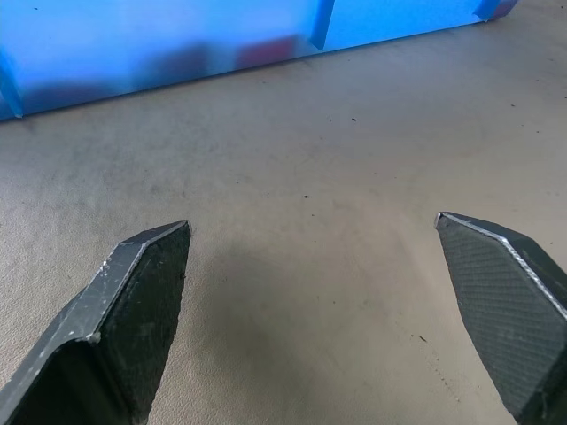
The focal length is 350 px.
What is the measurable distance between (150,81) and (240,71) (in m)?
0.040

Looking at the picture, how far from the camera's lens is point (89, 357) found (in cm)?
5.6

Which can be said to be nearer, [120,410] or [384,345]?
[120,410]

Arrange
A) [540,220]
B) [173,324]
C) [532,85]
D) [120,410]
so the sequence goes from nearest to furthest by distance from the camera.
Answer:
[120,410] → [173,324] → [540,220] → [532,85]

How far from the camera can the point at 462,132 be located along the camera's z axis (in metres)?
0.153

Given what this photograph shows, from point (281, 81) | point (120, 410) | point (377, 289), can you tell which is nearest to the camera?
point (120, 410)

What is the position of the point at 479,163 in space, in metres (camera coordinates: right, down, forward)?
(0.081, -0.022, 0.144)

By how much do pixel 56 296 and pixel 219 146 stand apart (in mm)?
72

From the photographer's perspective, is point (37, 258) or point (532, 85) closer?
point (37, 258)

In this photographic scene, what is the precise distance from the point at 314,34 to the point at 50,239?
0.448 ft

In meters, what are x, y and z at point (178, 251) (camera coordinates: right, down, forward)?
(-0.028, 0.009, 0.094)

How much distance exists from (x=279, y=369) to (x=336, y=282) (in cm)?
3.2

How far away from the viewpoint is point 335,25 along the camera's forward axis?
162 millimetres

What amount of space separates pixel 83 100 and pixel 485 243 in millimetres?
141

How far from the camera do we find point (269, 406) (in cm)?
8.5

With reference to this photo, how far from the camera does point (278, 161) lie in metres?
0.131

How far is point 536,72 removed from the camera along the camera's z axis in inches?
7.54

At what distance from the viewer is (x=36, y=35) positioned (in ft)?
0.340

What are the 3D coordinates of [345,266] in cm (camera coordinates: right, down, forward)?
(2.0, 1.6, 11.2)

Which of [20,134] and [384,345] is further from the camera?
[20,134]

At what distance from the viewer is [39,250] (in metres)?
0.100

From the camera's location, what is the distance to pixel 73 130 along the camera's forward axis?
0.126 m

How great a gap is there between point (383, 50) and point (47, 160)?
16.5 cm
